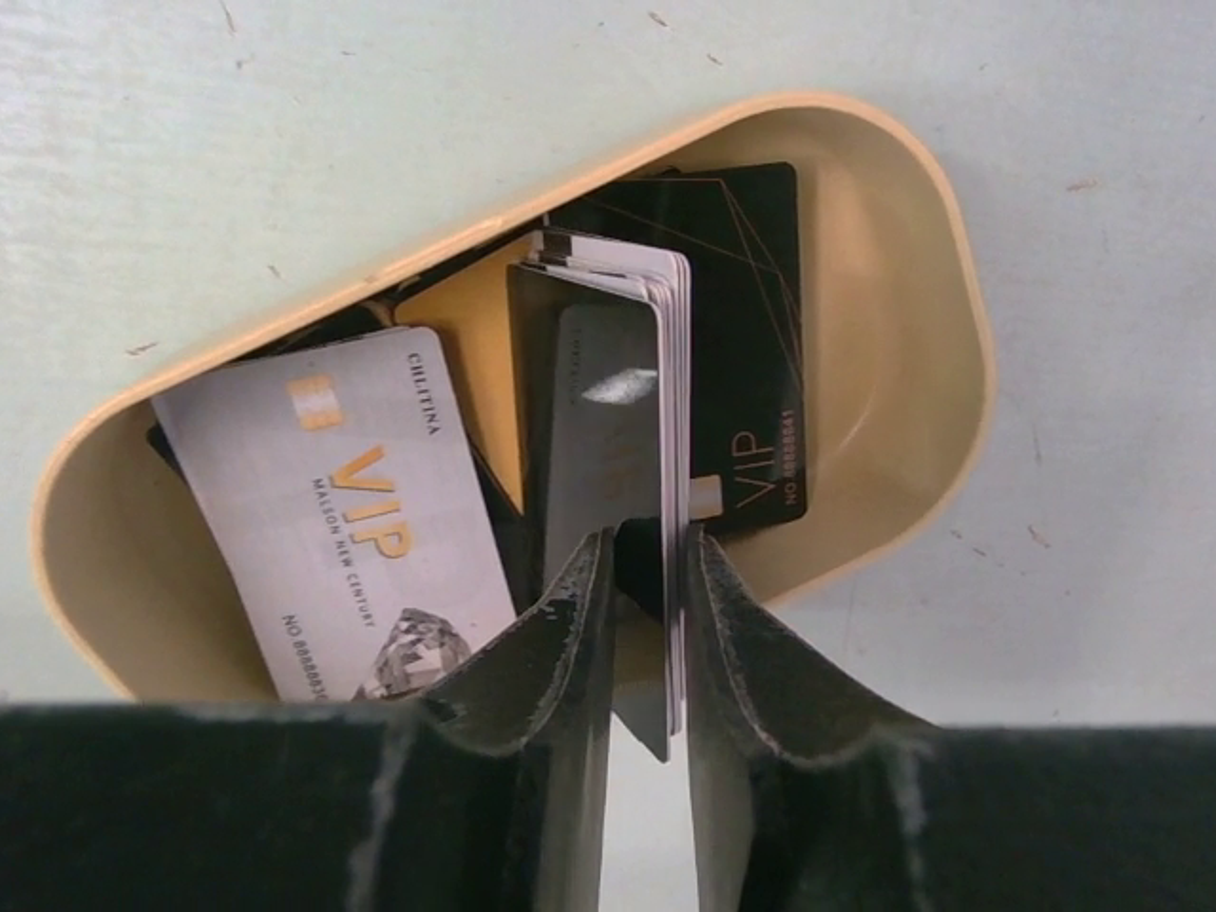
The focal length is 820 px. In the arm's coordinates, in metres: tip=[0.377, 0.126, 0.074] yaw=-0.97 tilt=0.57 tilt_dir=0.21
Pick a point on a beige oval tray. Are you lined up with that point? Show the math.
Beige oval tray: at (132, 574)
Going straight down, the gripper lands at: (648, 548)
Gap right in the picture ≈ -0.098 m
Gap up in the picture ≈ -0.012 m
Picture right, in the arm's axes = (cos(yaw), sin(yaw)) = (cos(-0.97), sin(-0.97)) = (0.565, -0.825)
Picture up, in the arm's axes = (-sin(yaw), cos(yaw)) = (0.825, 0.565)
Move = gap right * picture right + gap up * picture up = -0.098 * (0.565, -0.825) + (-0.012) * (0.825, 0.565) = (-0.065, 0.074) m
Target = tip + move = (0.377, 0.126) + (-0.065, 0.074) = (0.312, 0.200) m
Length of the move = sqrt((-0.065)^2 + 0.074^2) = 0.098 m
Lined up (within 0.02 m)? 0.098 >= 0.02, so no
